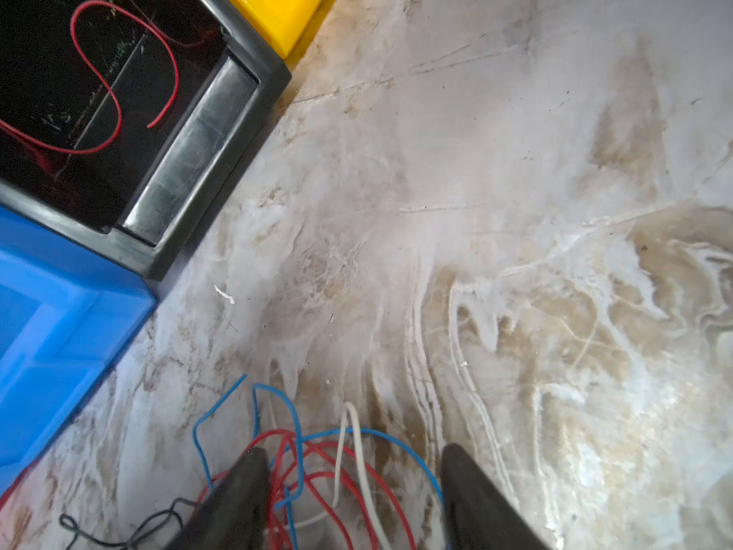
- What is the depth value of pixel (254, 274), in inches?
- 6.4 in
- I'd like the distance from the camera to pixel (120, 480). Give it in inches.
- 6.2 in
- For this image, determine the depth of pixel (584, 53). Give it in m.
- 0.143 m
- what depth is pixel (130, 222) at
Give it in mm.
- 135 mm
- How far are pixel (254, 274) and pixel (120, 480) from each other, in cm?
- 12.8 cm
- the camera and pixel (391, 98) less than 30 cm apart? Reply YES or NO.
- YES
